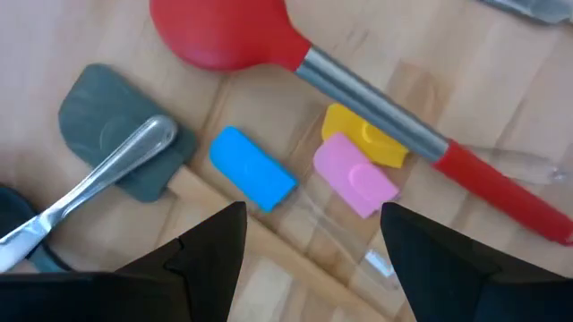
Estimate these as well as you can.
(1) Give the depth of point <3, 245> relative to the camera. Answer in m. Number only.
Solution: 0.189
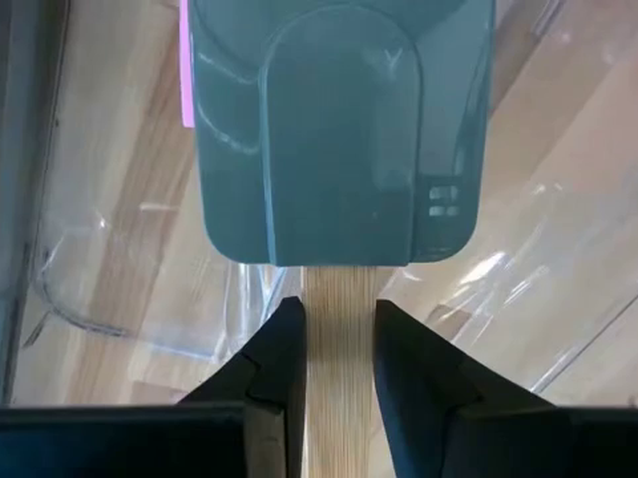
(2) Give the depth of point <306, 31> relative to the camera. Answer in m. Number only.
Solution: 0.079
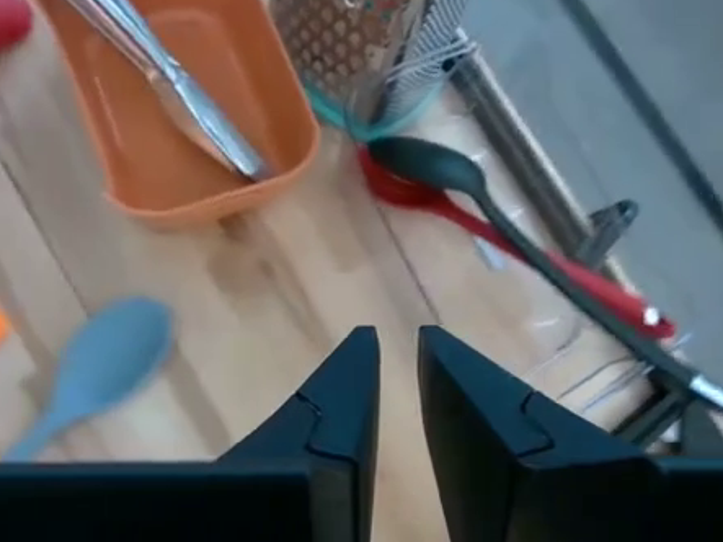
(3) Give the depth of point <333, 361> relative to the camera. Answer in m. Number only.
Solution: 0.088
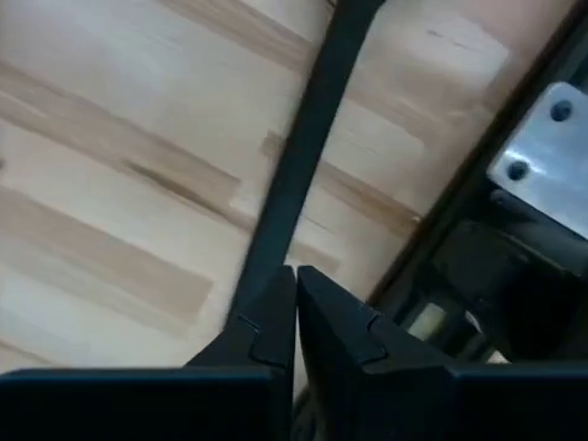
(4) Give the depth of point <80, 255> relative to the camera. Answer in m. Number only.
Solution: 0.207
